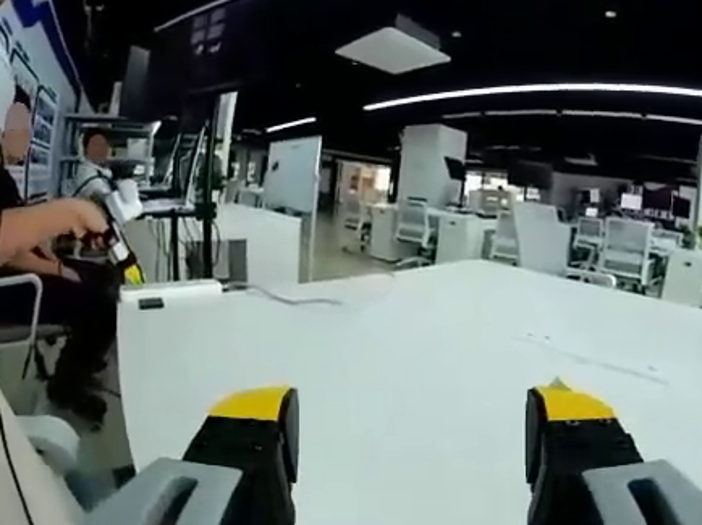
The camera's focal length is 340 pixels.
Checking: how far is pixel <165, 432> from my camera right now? Approximately 27cm
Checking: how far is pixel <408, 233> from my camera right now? Approximately 415cm
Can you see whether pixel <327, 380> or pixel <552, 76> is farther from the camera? Pixel <552, 76>
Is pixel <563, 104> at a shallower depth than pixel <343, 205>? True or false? True
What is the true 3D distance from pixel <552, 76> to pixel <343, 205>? Approximately 351cm
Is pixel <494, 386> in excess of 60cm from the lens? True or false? False
